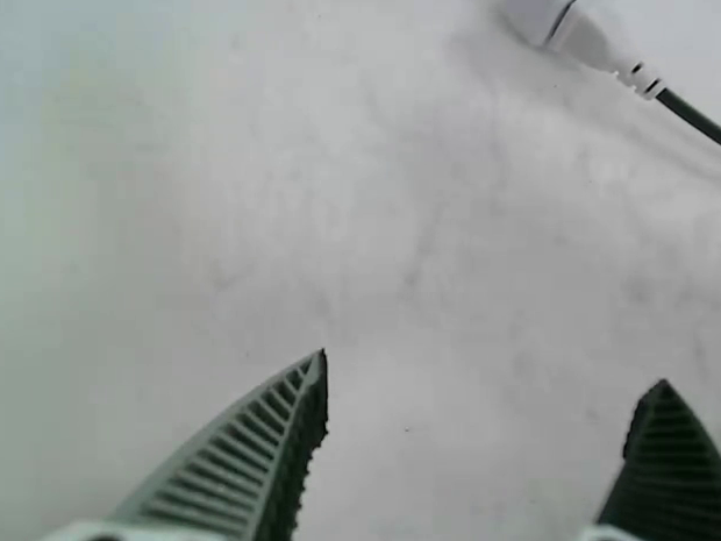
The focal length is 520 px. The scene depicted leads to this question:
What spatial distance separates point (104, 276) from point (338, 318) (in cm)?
8.8

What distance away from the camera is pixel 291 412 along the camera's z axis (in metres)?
0.100

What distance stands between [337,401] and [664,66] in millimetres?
157

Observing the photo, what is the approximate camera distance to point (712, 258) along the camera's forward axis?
16.9 cm

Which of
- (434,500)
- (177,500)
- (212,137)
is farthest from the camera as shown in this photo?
(212,137)

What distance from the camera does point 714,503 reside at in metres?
0.082

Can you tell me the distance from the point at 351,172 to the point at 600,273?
9.0cm

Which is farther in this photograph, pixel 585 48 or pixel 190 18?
pixel 190 18

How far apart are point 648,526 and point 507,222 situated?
0.356 feet

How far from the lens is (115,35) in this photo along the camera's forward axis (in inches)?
8.00

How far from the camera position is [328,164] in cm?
18.7

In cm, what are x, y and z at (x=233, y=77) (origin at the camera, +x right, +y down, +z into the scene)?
(-4.7, -7.1, 19.5)

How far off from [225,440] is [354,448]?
9.0cm

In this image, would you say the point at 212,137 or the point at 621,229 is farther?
the point at 212,137

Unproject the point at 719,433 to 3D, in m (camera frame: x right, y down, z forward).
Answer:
(0.111, 0.050, 0.162)

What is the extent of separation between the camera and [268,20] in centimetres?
19.7

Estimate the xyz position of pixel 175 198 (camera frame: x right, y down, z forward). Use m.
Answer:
(-0.068, -0.026, 0.192)

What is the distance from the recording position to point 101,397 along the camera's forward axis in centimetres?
18.5

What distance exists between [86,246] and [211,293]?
0.051m

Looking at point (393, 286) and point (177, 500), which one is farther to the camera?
point (393, 286)

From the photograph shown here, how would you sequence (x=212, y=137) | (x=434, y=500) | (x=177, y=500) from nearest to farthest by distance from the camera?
(x=177, y=500), (x=434, y=500), (x=212, y=137)

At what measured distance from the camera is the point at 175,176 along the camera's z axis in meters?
0.193

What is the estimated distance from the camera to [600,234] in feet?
0.569
